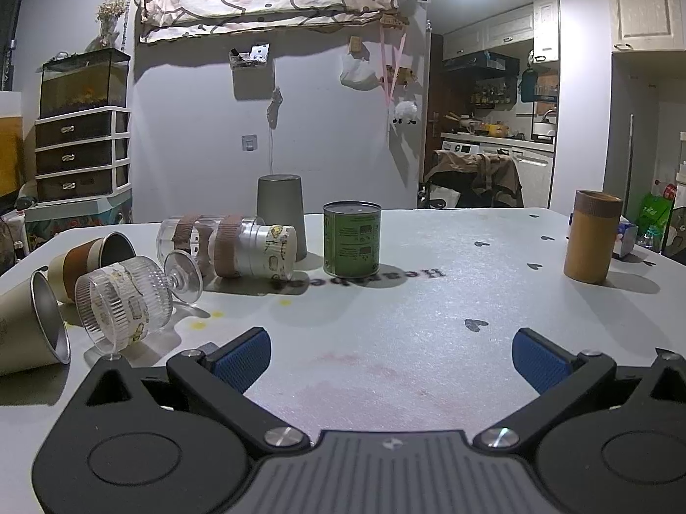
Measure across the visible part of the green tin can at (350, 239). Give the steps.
Actual size ~ 6.9 cm
Edge pixels: (323, 239), (379, 239)
Size in pixels = 379 - 323 = 56 px
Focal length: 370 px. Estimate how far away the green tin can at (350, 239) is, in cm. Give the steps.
Depth = focal length * actual size / size in pixels = 370 * 6.9 / 56 = 45.6 cm
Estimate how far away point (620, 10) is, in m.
1.343
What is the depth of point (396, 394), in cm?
25.5
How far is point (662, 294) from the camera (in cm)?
42.7
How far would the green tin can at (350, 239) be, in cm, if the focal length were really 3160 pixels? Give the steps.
Depth = focal length * actual size / size in pixels = 3160 * 6.9 / 56 = 389.4 cm
